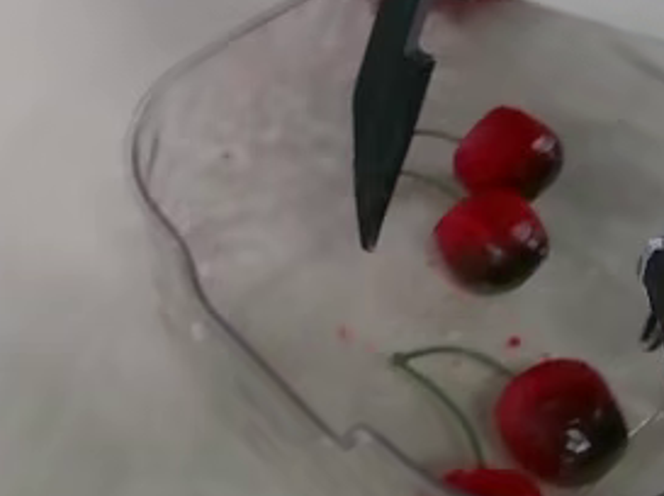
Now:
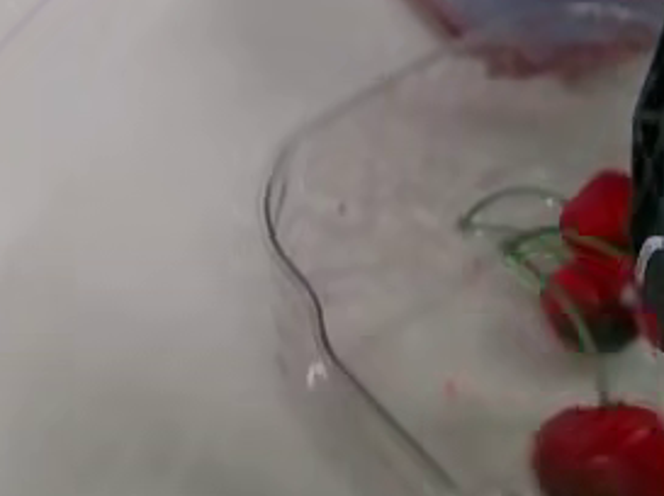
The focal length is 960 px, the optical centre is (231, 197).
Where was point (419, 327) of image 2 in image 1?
[310, 274]
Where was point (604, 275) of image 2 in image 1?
[496, 214]
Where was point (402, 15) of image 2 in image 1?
out of view
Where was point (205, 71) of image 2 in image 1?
[94, 23]
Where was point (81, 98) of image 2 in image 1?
out of view
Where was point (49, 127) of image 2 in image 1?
out of view
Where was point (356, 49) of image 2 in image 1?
out of view
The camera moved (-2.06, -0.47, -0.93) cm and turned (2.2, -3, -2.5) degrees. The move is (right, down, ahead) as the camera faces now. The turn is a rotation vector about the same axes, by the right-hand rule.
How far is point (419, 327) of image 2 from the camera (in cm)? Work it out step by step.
Same point in image 1: (310, 274)
Lens distortion: small
Without the rotation = (310, 274) rotated by (-2.2, 3, 2.5) degrees = (357, 316)
Parallax in x = 357 - 419 = -62 px
Pixels from centre = 357 - 231 = 126 px
Depth = (focal length * move right - pixels from centre * move ahead) / parallax = (960 * (-2.06) - 126 * (-0.93)) / (-62) = (-1977.6 - (-117.18)) / (-62) = -1860.42 / (-62) = 30.0 cm
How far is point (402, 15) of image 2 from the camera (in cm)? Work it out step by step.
Same point in image 1: out of view, so can't triangulate
Estimated depth ~ 41.0 cm
